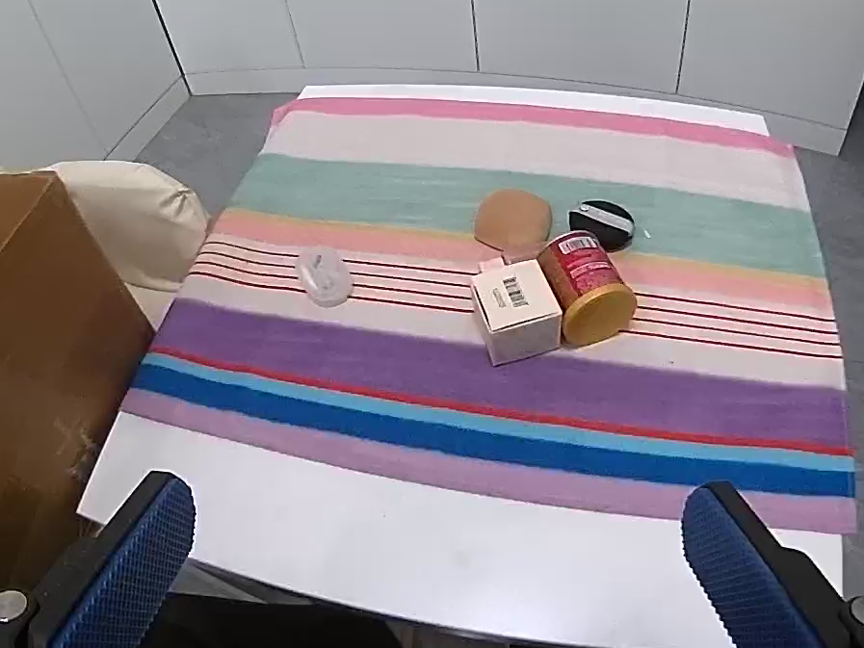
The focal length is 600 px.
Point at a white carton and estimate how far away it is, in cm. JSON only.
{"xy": [516, 314], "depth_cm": 39.2}
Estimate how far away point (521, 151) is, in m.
0.563
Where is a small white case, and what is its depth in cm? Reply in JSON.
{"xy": [324, 278], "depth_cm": 47.4}
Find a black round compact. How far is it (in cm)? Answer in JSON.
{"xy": [608, 222], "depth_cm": 47.3}
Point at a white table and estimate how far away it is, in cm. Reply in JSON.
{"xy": [432, 562], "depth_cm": 34.5}
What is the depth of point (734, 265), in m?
0.452
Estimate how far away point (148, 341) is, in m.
0.483
